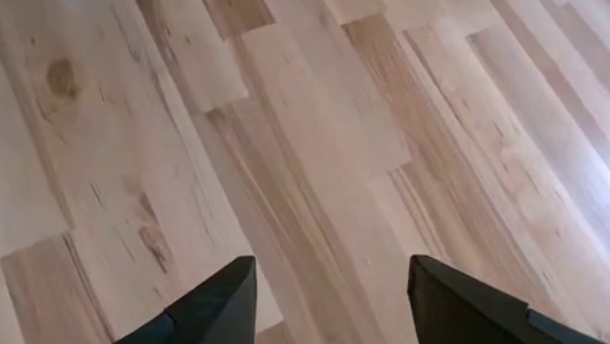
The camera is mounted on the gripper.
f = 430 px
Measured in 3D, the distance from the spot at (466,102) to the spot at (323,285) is 176 mm.
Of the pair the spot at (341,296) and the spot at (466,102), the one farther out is the spot at (466,102).
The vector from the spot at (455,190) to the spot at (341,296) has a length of 109 mm.
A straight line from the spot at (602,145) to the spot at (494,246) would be 130 mm long.
